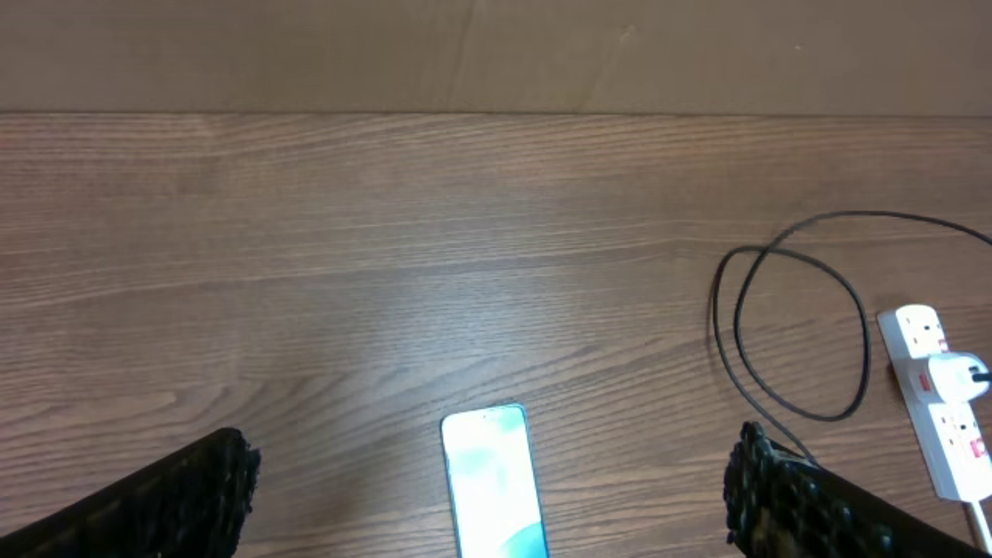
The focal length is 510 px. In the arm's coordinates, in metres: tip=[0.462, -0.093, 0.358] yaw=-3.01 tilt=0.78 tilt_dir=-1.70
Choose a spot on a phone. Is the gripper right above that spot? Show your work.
Phone: pixel (484, 434)
Spot straight below the gripper: (392, 434)
Offset right in the picture ≈ 0.079 m
Offset up in the picture ≈ 0.001 m
Picture right, in the arm's axes = (cos(yaw), sin(yaw)) = (cos(-3.01), sin(-3.01)) = (-0.991, -0.131)
Picture up, in the arm's axes = (-sin(yaw), cos(yaw)) = (0.131, -0.991)
Move = offset right · picture right + offset up · picture up = 0.079 · (-0.991, -0.131) + 0.001 · (0.131, -0.991) = (-0.078, -0.011) m
Target = tip + move = (0.462, -0.093) + (-0.078, -0.011) = (0.384, -0.104) m
Length of the move = √((-0.078)² + (-0.011)²) = 0.079 m
Lined up (within 0.02 m)? 0.079 ≥ 0.02, so no
